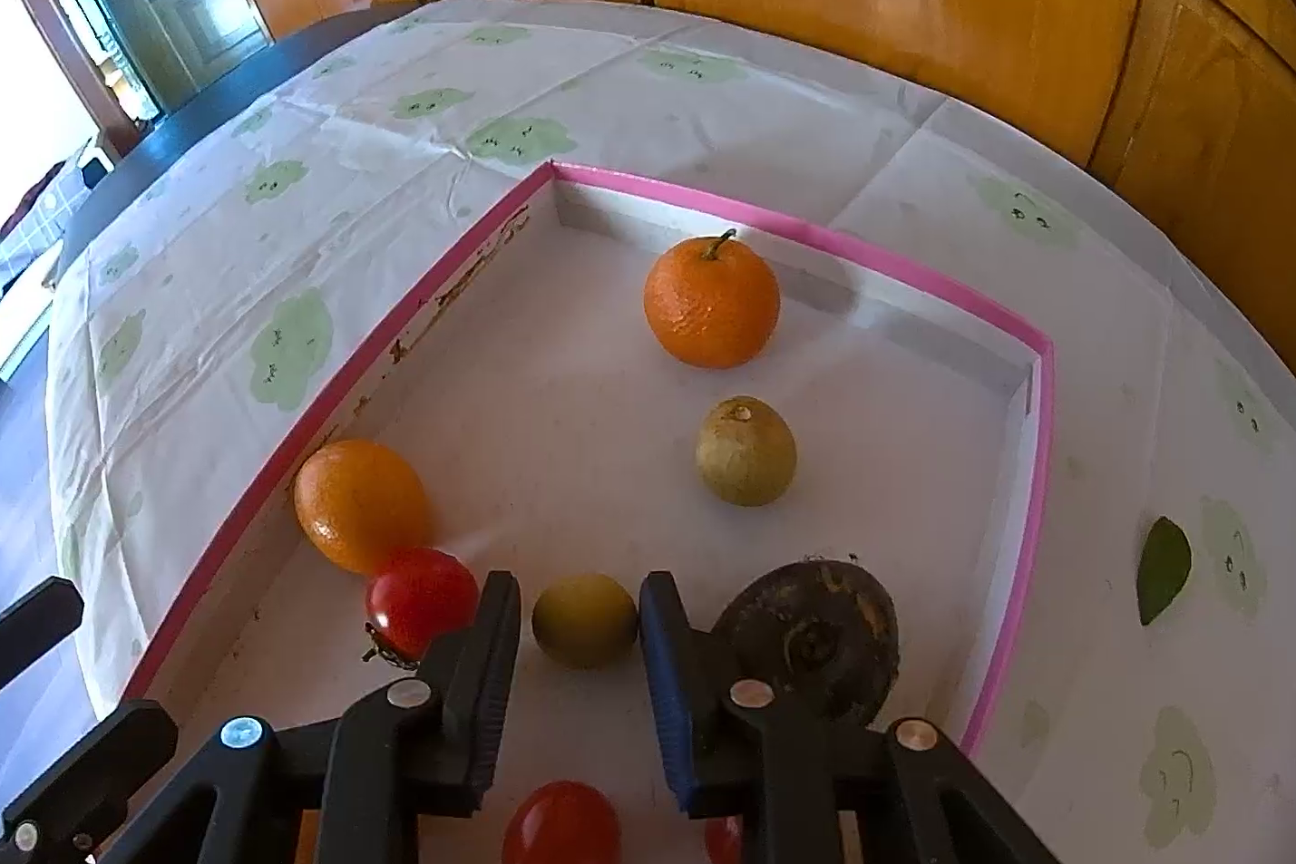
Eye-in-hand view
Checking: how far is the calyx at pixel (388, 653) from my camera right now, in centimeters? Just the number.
12.4
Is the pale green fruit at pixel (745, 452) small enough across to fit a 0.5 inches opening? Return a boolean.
False
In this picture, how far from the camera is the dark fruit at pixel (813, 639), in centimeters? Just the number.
10.4
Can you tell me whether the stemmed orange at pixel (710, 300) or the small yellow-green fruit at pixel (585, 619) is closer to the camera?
small yellow-green fruit
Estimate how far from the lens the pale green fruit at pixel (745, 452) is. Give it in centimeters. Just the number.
13.1
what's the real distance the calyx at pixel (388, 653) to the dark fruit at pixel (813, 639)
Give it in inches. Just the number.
3.9
